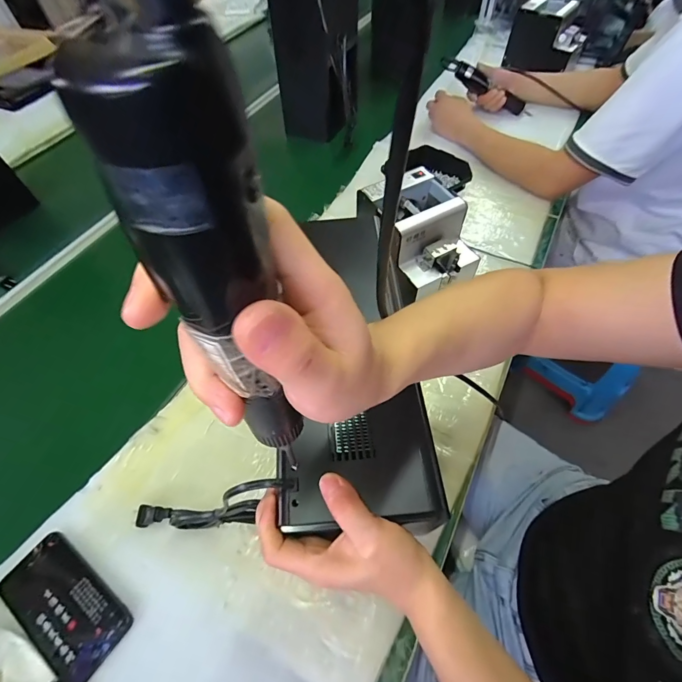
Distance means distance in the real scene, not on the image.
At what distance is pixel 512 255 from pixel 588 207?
316 millimetres

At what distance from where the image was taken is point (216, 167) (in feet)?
0.304

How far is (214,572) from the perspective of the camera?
0.431 m

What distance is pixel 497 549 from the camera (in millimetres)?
523

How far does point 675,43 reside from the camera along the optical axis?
535 millimetres

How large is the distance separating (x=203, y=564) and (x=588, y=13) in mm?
1590

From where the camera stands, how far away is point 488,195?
0.778 meters

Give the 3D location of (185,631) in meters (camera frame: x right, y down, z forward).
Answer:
(-0.169, 0.316, 0.402)

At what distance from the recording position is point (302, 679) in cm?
38.1

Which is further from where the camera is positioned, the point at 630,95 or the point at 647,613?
the point at 630,95

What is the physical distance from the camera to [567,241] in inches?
35.79

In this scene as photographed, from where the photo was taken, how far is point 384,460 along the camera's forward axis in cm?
38.3

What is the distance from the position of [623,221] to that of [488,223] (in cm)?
31.5

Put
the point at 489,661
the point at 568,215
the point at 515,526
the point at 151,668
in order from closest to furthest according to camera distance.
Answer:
the point at 489,661 → the point at 151,668 → the point at 515,526 → the point at 568,215

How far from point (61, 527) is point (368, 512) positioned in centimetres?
42.3

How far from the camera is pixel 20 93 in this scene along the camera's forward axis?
1200 mm

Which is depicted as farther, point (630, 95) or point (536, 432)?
point (536, 432)

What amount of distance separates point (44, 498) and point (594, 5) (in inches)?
69.66

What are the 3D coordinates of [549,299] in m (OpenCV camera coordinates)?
(0.182, -0.036, 0.321)

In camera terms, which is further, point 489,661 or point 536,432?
point 536,432

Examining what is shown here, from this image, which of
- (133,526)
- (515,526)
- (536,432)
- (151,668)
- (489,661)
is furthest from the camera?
(536,432)

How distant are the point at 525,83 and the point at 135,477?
3.909 feet

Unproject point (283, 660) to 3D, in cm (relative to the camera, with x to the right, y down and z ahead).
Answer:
(-6.1, 33.7, 39.0)
